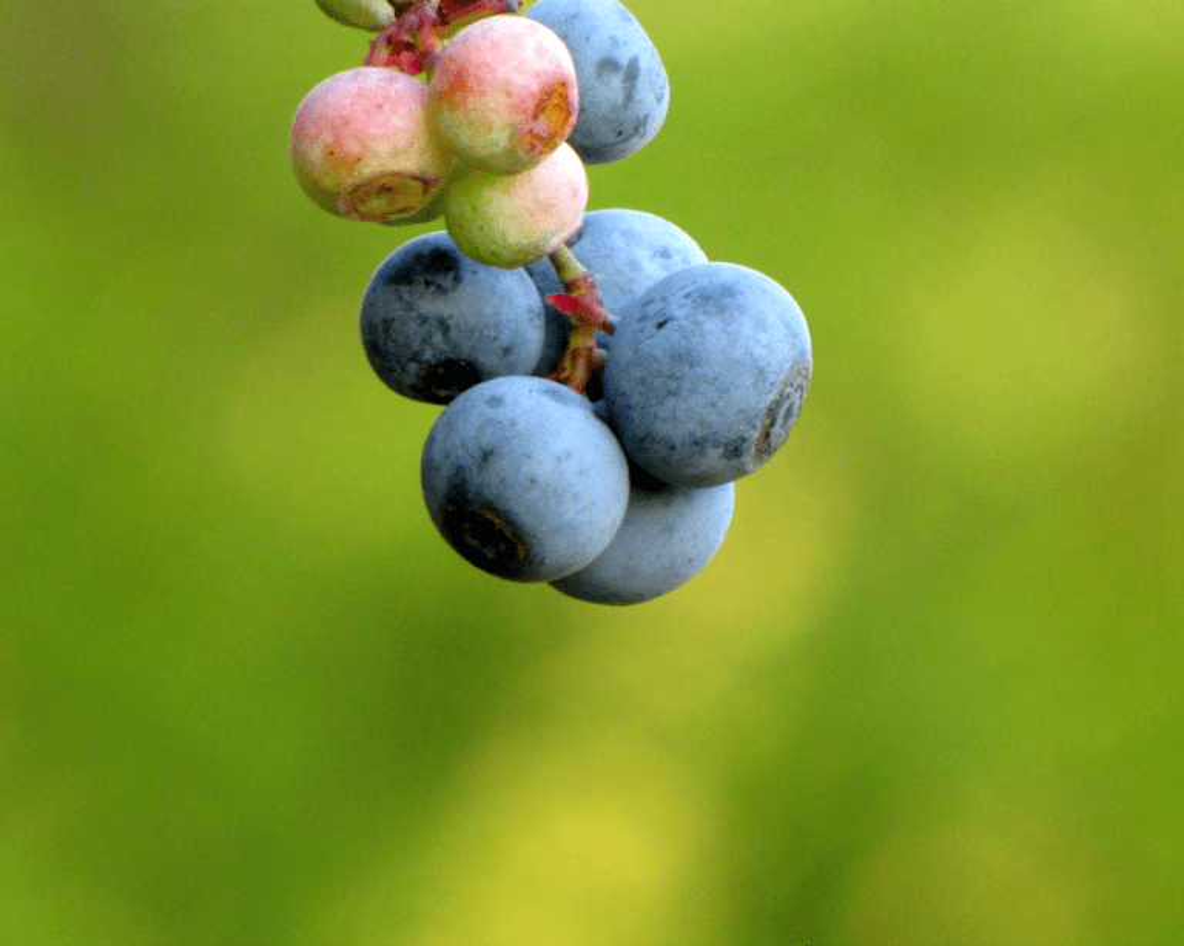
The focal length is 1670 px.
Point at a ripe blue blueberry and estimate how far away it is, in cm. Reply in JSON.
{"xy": [706, 375], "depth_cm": 11.6}
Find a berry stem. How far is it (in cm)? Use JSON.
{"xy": [580, 318], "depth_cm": 12.0}
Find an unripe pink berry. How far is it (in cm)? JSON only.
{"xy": [367, 145], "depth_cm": 10.3}
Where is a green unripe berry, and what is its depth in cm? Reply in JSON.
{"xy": [517, 210], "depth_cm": 10.8}
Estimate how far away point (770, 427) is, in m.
0.12
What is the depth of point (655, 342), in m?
0.12
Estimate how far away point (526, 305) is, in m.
0.12
